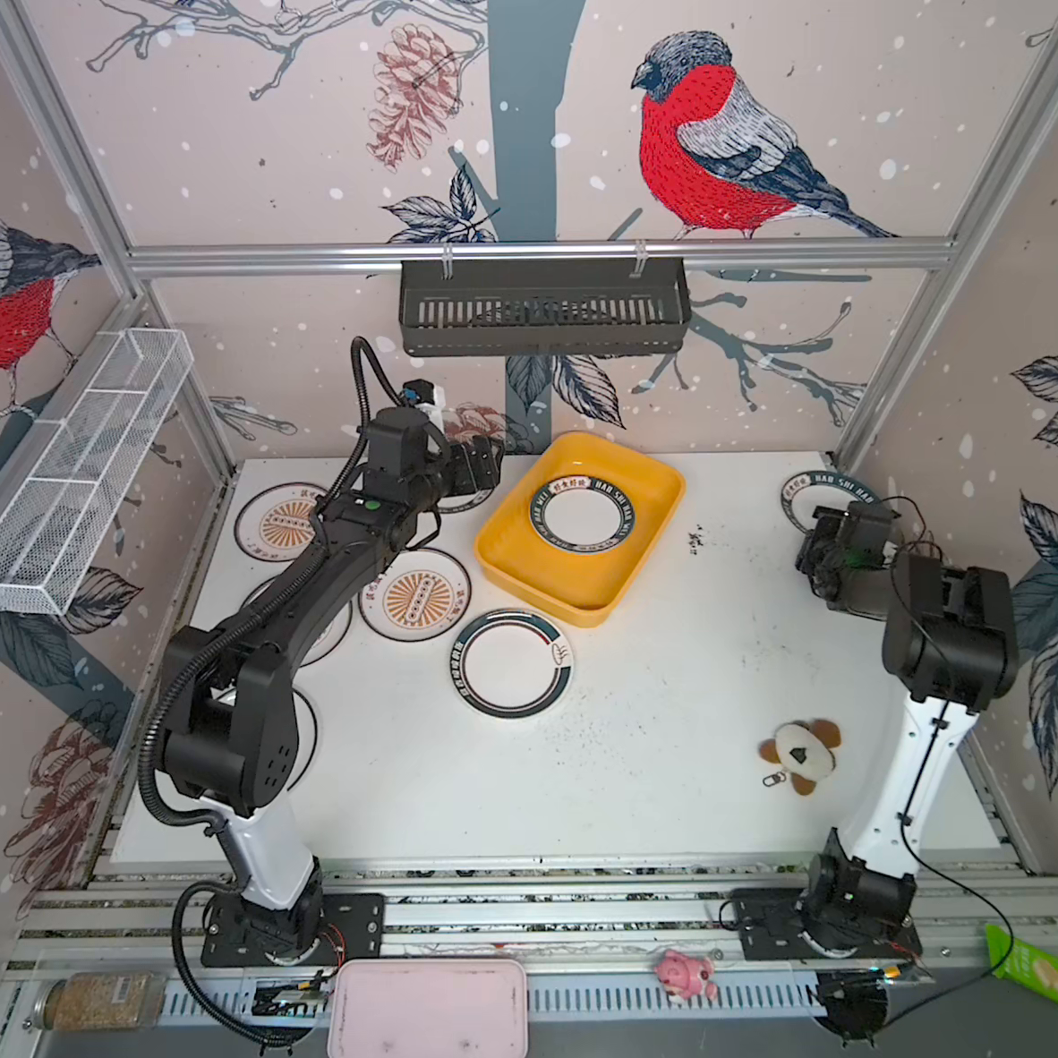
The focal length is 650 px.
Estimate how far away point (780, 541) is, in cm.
110.7
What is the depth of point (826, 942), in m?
0.703
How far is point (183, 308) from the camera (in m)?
1.018
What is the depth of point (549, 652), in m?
0.966
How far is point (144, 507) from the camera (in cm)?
101.7
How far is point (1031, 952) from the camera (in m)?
0.715
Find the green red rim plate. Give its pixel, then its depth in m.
(506, 664), 0.952 m
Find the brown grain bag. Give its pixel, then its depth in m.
(80, 1002), 0.664 m
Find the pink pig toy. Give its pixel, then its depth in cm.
(683, 978), 68.7 cm
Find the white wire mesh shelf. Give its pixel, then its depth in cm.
(31, 560), 70.6 cm
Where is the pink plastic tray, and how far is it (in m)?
(381, 1013), 0.675 m
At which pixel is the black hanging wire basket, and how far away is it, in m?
(450, 308), 0.952 m
